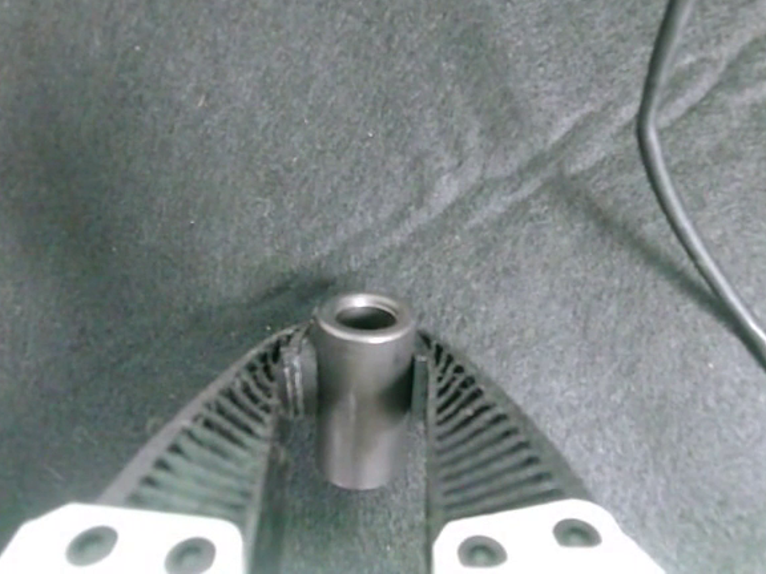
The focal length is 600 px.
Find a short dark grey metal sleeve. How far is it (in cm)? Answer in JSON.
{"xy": [357, 435], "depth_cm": 11.6}
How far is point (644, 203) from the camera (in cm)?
12.7
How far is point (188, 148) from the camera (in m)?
0.144
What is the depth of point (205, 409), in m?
0.097
